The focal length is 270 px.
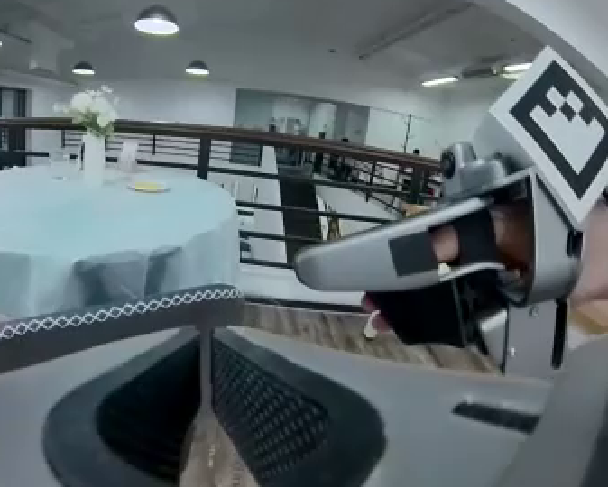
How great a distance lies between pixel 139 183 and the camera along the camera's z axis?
0.85m

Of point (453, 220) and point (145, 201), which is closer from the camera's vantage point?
point (453, 220)

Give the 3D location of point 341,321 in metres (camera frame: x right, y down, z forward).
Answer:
(0.240, 0.477, 1.743)

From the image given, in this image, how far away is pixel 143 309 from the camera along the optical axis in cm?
21.6

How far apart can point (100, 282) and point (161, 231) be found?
17.6cm

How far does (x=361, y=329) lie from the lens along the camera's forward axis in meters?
1.72

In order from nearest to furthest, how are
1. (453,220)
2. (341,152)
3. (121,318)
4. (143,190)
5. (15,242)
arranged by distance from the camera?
(453,220), (121,318), (15,242), (143,190), (341,152)

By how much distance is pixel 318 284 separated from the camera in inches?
5.80

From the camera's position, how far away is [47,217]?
16.77 inches

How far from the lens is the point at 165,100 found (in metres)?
5.29

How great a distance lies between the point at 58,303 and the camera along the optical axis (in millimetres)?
361

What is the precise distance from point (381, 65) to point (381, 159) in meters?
6.50

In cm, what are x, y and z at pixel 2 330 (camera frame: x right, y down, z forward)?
(-21.9, 8.3, 12.5)

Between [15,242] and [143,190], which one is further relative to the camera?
[143,190]

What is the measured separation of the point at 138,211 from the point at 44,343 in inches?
20.84

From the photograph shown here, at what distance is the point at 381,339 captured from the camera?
1.68 meters

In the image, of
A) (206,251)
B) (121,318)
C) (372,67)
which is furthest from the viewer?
(372,67)

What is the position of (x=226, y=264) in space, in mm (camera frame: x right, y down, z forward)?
(-214, 62, 754)

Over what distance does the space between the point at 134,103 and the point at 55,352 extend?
23.066 ft

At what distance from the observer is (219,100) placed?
5.71 meters

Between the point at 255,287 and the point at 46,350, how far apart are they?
153.3 centimetres

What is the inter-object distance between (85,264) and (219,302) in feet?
0.98
